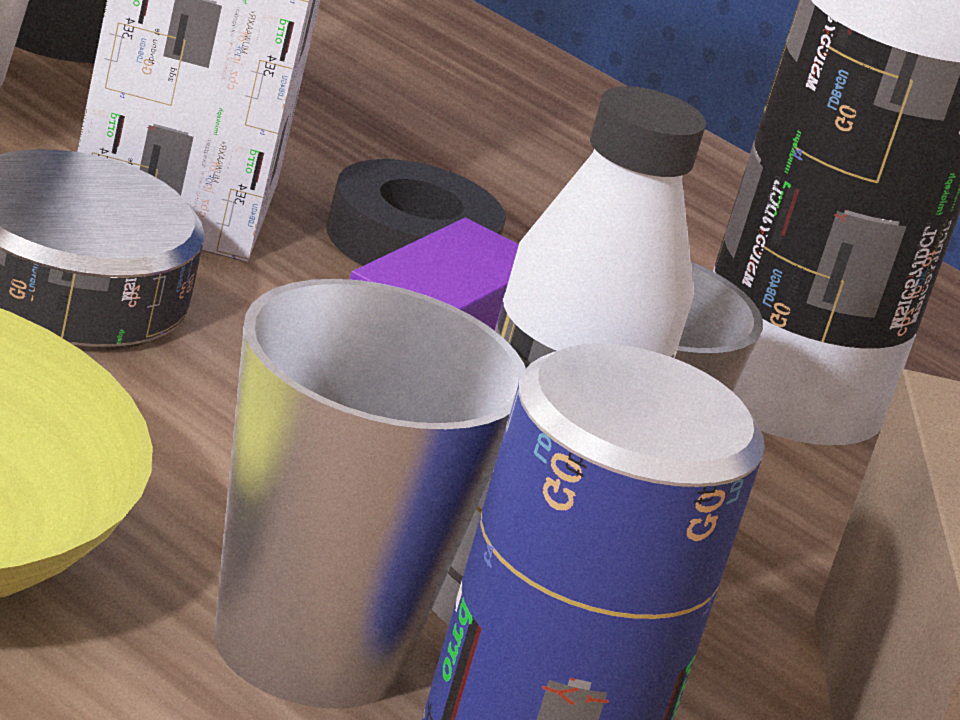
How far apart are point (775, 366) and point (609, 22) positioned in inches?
25.00

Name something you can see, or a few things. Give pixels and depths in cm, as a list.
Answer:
- can [94,248]: 93.2 cm

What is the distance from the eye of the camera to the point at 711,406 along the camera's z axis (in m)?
0.748

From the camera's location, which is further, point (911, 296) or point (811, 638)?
point (911, 296)

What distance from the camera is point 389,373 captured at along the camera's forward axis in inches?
32.26

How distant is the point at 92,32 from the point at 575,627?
484 mm

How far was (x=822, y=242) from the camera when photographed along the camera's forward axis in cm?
97.6

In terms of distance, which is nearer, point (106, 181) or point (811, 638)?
point (811, 638)

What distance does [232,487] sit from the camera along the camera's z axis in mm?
787

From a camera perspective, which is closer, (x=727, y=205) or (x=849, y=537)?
(x=849, y=537)

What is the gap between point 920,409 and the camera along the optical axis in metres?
0.845

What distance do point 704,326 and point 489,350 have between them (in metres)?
0.134

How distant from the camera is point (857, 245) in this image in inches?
38.37

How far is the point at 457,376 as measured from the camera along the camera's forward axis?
2.661 feet

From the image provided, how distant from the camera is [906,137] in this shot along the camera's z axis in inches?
37.63

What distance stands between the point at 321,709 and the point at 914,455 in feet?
0.614

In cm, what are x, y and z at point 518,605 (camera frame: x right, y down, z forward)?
(1.0, 6.4, 74.2)

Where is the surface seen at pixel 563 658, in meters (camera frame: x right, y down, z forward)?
(0.022, 0.077, 0.741)
